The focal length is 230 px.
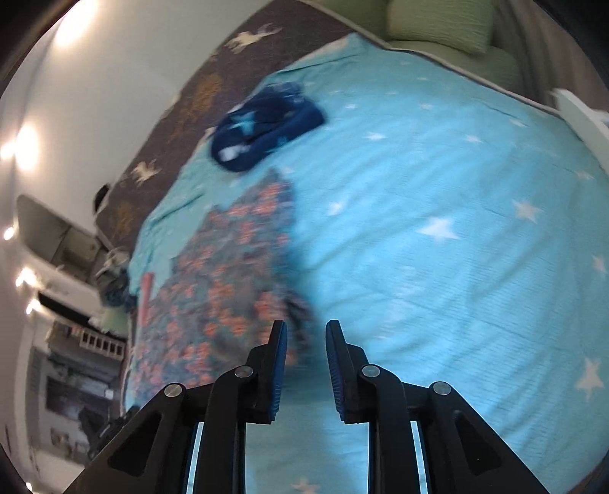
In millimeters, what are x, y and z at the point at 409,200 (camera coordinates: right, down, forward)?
(87, -57, 180)

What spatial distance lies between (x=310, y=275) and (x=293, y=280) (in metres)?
0.016

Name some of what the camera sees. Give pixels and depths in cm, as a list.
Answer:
- navy garment (267, 125): 33.5 cm

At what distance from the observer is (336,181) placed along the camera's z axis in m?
0.242

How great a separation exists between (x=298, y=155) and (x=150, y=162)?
3.940ft

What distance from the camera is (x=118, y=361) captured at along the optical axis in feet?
9.329

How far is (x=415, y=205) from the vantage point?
0.175 m

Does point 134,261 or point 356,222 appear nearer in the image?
point 356,222

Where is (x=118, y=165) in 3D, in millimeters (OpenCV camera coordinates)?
(-1243, -678, 1075)

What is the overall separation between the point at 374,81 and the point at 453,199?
39.6 centimetres

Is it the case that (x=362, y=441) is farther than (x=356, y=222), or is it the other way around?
(x=356, y=222)

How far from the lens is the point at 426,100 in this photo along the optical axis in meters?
0.253

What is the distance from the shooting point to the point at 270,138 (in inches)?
13.68

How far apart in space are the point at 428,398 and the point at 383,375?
1.9 centimetres

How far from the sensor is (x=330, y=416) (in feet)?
0.436

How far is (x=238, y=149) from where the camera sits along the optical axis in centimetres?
35.2

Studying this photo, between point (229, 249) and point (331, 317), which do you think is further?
point (229, 249)

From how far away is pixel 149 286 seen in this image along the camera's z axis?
665 millimetres
